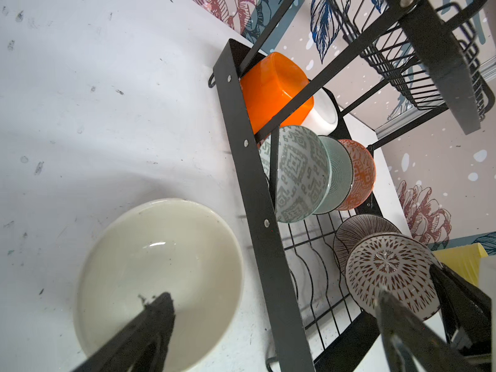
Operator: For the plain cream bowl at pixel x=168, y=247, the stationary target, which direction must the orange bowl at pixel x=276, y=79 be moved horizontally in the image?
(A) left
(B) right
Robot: A
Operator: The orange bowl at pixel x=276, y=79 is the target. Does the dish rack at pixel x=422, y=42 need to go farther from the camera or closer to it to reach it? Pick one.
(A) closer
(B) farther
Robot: B
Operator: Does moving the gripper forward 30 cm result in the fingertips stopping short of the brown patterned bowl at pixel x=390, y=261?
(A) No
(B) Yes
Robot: A
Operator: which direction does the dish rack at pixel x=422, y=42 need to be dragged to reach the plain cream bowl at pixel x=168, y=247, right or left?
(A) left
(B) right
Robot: A
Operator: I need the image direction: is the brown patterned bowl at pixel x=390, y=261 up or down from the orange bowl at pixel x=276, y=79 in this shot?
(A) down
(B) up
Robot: A
